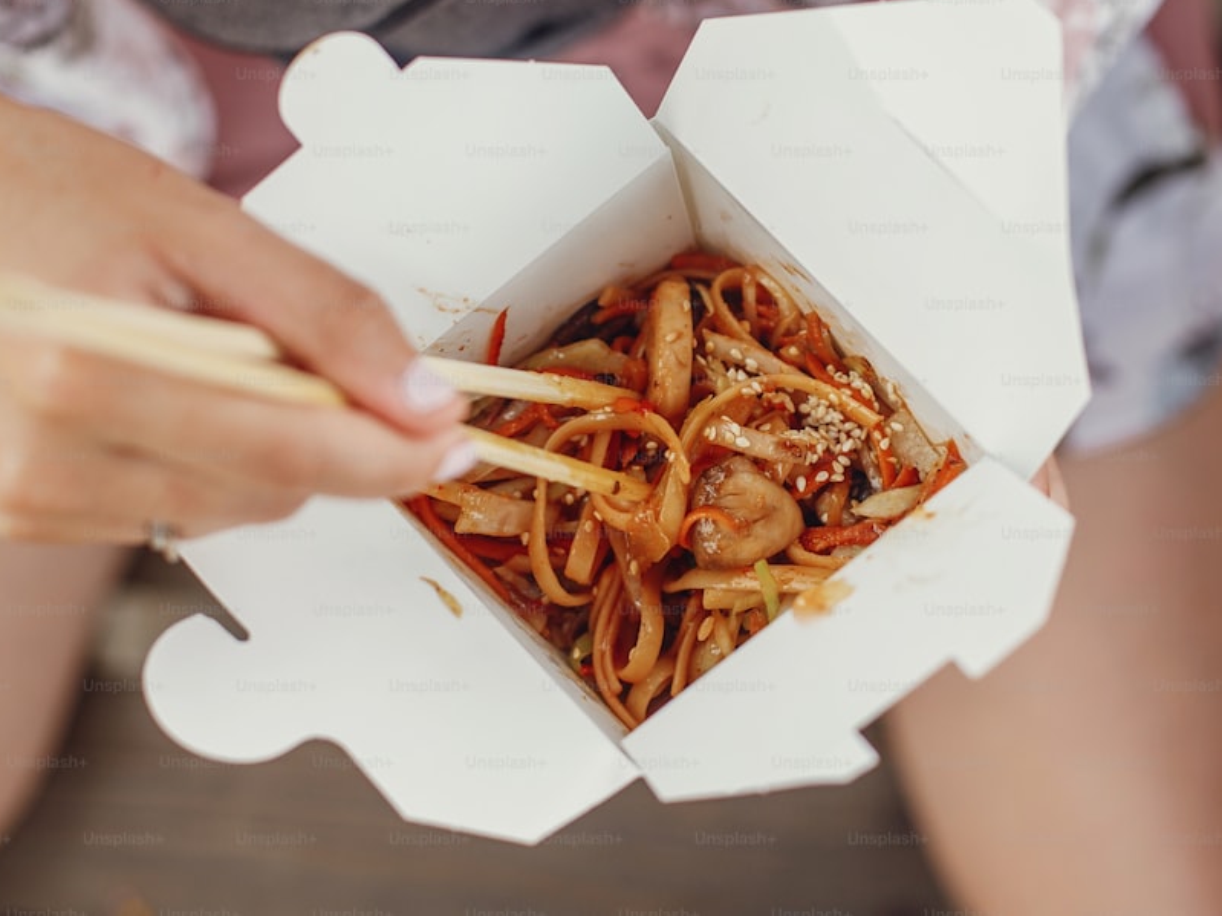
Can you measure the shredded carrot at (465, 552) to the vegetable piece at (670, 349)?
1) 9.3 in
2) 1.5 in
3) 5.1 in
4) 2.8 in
4
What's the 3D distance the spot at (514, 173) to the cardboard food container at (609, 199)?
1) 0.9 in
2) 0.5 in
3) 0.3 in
1
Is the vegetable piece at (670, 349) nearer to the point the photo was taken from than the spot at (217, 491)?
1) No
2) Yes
1
